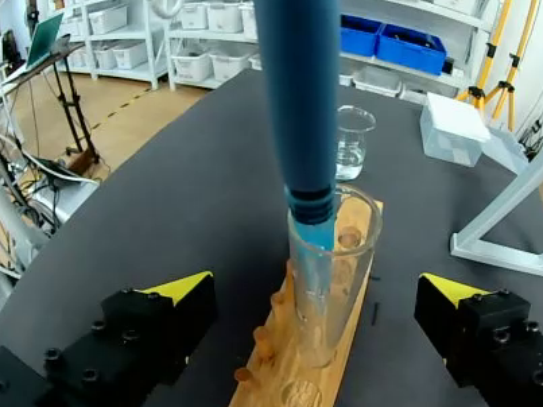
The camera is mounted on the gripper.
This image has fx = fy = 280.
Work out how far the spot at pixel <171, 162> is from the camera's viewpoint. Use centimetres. About 40.4 centimetres.
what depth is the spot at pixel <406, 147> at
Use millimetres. The spot at pixel <406, 147> sits about 429 millimetres away.
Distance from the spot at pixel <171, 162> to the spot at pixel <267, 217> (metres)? It's about 0.178 metres.
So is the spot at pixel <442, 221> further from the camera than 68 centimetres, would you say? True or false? False
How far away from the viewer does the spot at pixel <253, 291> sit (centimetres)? Somewhere near 26.7 centimetres.
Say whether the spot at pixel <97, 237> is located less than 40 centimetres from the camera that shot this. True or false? True
